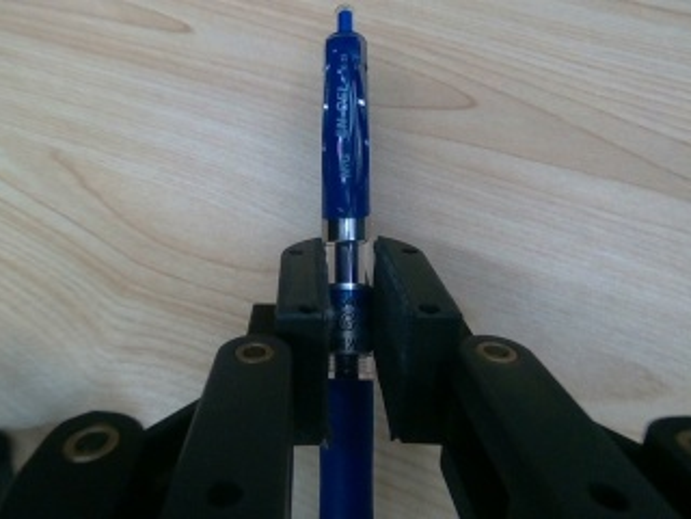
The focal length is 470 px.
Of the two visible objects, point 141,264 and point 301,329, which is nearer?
point 301,329

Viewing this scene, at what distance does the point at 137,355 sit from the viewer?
13.1cm

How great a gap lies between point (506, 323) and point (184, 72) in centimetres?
12.8

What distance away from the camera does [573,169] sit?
14.1 cm

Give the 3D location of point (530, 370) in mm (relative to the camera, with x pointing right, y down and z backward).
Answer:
(27, 16, -71)

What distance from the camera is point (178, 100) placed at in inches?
5.93

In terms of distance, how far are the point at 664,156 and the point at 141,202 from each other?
15.5 centimetres

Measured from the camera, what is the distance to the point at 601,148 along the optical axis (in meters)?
0.14

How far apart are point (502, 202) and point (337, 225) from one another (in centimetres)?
6.1

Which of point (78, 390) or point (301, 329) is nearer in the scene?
point (301, 329)

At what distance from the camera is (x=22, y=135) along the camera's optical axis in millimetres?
149

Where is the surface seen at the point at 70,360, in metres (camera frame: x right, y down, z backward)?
(-0.081, 0.030, -0.131)

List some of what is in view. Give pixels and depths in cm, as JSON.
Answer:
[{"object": "blue pen", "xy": [346, 163], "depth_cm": 10.0}]

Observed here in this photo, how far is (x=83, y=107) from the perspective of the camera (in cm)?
15.1

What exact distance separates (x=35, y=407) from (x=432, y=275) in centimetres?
12.0

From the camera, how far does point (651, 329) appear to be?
13.0cm

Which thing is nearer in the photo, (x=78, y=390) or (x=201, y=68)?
(x=78, y=390)

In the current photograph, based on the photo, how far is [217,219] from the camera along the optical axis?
0.460ft
